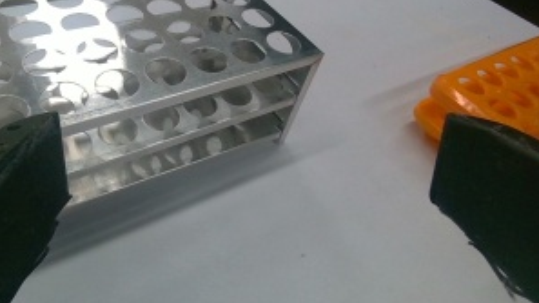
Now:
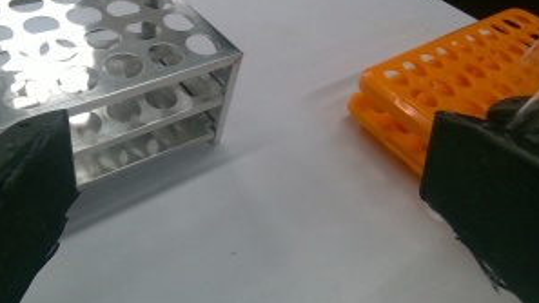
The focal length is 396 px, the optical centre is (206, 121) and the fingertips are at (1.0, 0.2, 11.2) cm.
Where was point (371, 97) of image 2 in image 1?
[442, 103]
